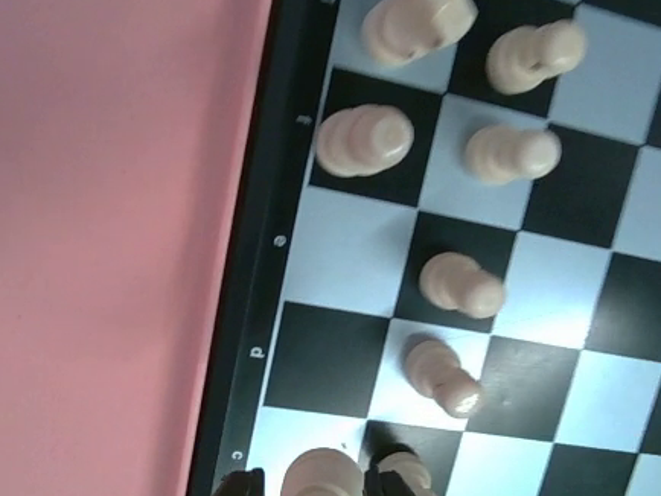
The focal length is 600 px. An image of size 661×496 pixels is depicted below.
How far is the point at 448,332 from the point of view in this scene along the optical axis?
0.174 meters

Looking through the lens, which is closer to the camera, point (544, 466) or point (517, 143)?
point (517, 143)

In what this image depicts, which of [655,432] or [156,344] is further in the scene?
[655,432]

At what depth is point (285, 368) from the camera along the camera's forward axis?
0.166 metres

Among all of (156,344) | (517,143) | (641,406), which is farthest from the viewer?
(641,406)

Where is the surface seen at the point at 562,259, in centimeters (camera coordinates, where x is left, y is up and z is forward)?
(-6.9, -0.4, 17.8)

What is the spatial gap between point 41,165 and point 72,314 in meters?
0.041

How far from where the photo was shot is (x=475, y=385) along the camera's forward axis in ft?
0.490

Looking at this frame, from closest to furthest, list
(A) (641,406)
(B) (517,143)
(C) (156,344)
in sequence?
(B) (517,143) < (C) (156,344) < (A) (641,406)

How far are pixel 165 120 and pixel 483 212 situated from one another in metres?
0.092

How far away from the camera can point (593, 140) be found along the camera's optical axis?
0.175m

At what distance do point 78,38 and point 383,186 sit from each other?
0.290ft

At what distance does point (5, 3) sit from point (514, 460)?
194 mm

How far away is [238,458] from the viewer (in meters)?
0.167

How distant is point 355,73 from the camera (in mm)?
158

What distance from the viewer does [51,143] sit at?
158 millimetres

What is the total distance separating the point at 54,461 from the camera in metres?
0.169

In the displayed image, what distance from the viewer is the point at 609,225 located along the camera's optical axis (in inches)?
7.08

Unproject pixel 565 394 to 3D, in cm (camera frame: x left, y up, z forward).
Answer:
(-7.4, -4.6, 18.6)

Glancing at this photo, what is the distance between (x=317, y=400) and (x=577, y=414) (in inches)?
3.34

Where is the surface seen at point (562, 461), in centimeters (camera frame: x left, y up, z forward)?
(-7.5, -6.9, 18.9)

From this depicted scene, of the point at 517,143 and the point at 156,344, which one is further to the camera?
the point at 156,344

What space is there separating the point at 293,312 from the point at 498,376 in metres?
0.067
